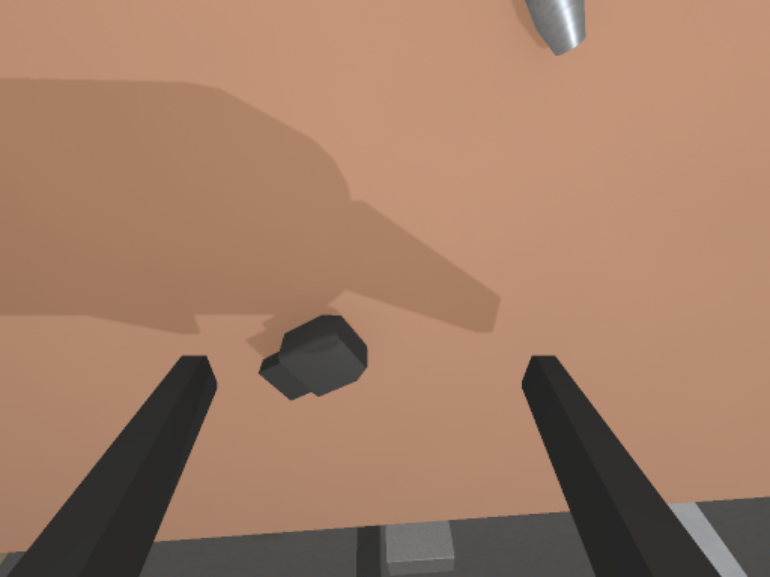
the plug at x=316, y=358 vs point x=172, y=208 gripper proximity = the plug at x=316, y=358
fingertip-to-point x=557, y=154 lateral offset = right: 0.053 m
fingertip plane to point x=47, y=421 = 0.017 m
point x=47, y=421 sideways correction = left: 0.146 m
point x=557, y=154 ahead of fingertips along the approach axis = 0.022 m
